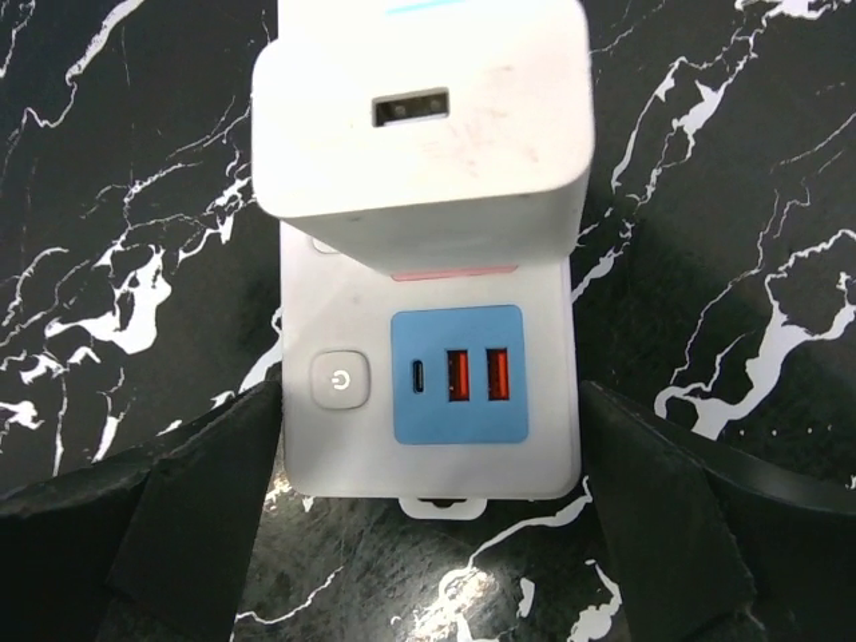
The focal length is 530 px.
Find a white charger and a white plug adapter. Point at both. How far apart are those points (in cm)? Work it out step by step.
White charger: pixel (423, 133), depth ≈ 7.8 cm
White plug adapter: pixel (476, 187), depth ≈ 7.7 cm
Offset in the image plane ≈ 1.2 cm
Depth offset = 7.8 - 7.7 = 0.1 cm
Distance = √(offset in the image plane² + depth offset²) = √(1.2² + 0.1²) = 1.2 cm
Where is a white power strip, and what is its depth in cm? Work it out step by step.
Pixel: (345, 448)
Opposite edges: (284, 371), (575, 371)
Apparent size = 575 - 284 = 291 px
Actual size ≈ 7.5 cm
Depth = focal length × actual size / apparent size = 530 × 7.5 / 291 = 13.7 cm
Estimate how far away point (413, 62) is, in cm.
7.9
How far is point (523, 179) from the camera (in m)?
0.075
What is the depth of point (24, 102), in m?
0.207
